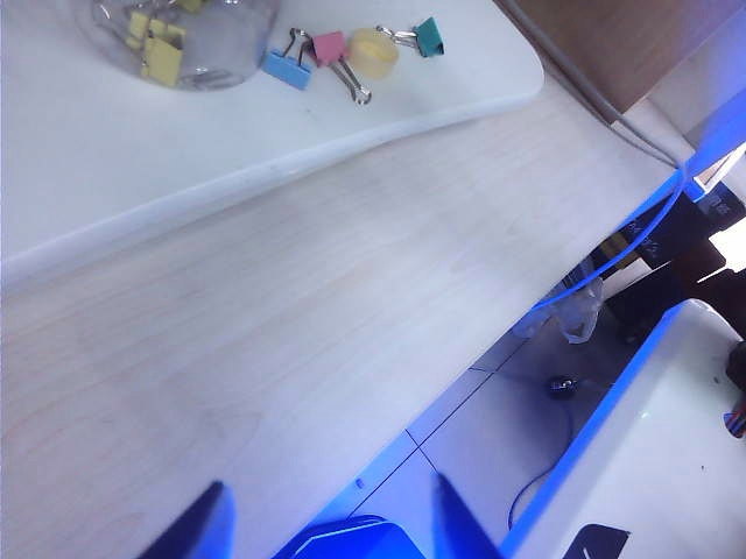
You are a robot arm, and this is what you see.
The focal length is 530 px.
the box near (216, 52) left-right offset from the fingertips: left 85 mm
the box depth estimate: 293 mm
